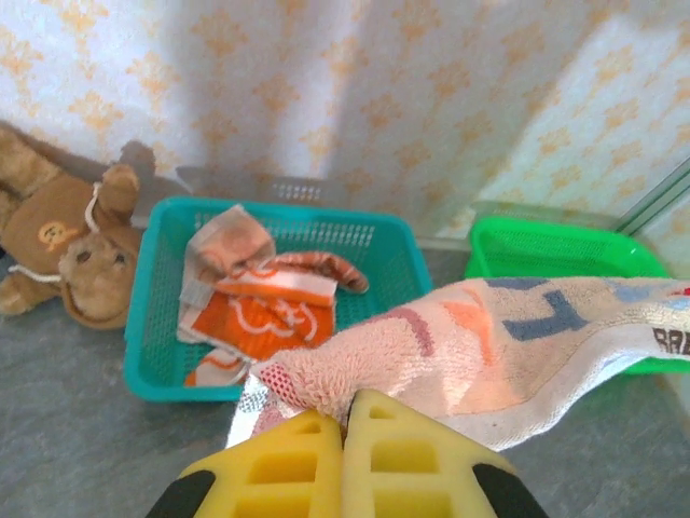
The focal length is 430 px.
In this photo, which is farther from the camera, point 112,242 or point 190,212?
point 190,212

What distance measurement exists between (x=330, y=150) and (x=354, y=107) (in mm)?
75

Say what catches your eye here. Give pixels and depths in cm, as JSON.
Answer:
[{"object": "bear", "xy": [65, 237], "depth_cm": 49.2}]

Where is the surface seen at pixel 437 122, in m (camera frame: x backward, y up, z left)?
(-0.595, 0.193, -0.137)

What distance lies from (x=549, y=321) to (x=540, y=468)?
502mm

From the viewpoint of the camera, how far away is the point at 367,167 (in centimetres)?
64.7

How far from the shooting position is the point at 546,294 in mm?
173

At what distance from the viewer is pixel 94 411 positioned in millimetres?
463

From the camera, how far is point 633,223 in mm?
807

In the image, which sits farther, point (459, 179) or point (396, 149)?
point (459, 179)

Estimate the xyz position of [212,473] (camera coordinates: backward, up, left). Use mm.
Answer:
(-63, -32, 19)

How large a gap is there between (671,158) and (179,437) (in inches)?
33.68

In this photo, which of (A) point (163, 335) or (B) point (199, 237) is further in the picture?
(B) point (199, 237)

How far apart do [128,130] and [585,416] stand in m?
0.759

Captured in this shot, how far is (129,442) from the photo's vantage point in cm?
45.4

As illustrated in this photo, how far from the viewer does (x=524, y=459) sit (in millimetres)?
559

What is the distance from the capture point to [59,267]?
0.464 metres

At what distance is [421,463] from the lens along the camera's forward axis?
71mm
